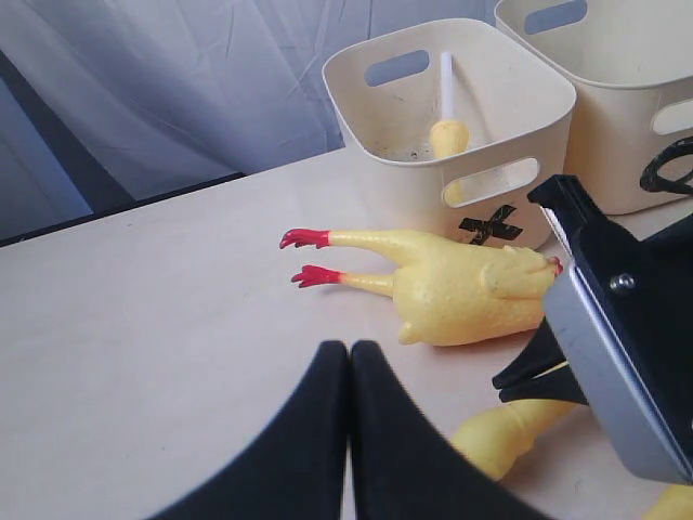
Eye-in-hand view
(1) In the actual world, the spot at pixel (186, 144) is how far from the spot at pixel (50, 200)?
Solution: 33.7 cm
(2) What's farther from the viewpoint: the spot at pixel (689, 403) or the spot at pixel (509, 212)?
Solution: the spot at pixel (509, 212)
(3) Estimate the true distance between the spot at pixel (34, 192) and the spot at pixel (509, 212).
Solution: 95.3 cm
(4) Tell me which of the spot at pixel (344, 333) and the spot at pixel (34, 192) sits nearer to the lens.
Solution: the spot at pixel (344, 333)
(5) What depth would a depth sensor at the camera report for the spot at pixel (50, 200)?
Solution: 105.9 cm
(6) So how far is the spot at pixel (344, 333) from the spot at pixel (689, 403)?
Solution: 32.5 cm
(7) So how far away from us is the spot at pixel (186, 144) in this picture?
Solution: 94.1 cm
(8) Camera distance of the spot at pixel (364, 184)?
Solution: 51.2 cm
